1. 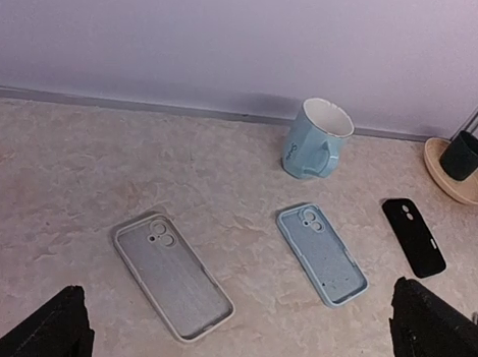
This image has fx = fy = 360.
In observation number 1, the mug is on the right.
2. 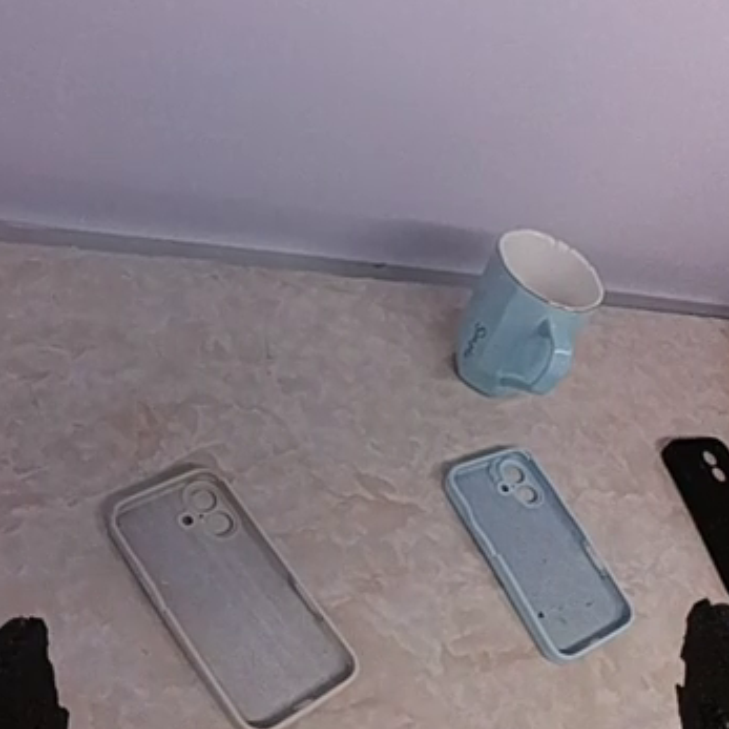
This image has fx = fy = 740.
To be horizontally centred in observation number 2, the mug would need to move left.
